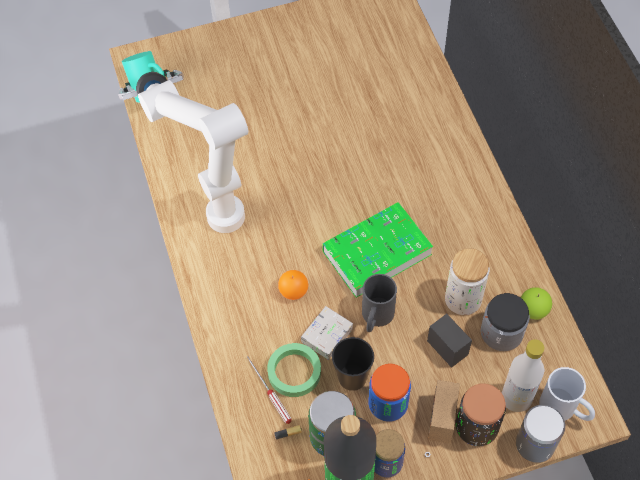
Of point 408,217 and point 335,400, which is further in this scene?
point 408,217

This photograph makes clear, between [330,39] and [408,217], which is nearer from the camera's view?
[408,217]

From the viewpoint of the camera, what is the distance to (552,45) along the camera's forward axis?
2.224 meters

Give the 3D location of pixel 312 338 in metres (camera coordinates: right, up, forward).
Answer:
(-0.015, -0.193, 2.100)

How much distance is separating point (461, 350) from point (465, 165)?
470 millimetres

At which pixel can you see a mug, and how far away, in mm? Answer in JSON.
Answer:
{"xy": [378, 293], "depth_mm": 2151}

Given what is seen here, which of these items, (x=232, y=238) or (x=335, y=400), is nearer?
(x=335, y=400)

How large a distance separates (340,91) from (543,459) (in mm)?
947

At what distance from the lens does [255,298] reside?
2.175 metres

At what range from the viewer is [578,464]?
2.755 metres

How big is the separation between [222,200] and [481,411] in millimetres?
671

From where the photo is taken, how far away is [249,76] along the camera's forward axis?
2463mm

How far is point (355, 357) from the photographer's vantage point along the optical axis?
2071 millimetres

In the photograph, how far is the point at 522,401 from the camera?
1.996 metres

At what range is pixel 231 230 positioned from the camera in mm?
2244

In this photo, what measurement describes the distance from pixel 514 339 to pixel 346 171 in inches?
21.09

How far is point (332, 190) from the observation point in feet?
7.555

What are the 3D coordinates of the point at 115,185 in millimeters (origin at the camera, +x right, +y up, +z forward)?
(-612, 163, 3211)
